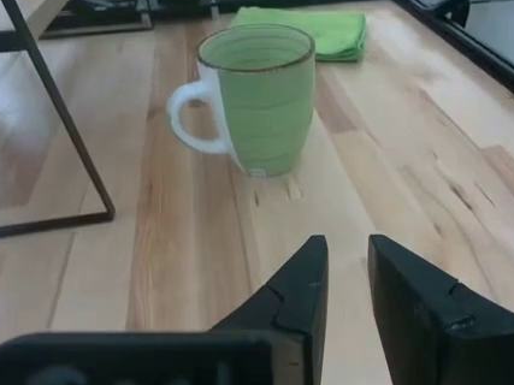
> Is the gripper going to be short of the green mug even after moving 0.35m in the direction it points?
no
> Tell me which way, left or right, the TCP should go for the green mug. Tell me briefly.
It's left for the green mug.
> How far does the hand have to reach forward to get level with the dark shelf leg, in meters? Tell me briefly.
Something like 0.143m.
> Before grasping, in my camera's picture, do I need to go up or down to point straight at the green mug? Tell me briefly.
Up in the wrist-cam view.
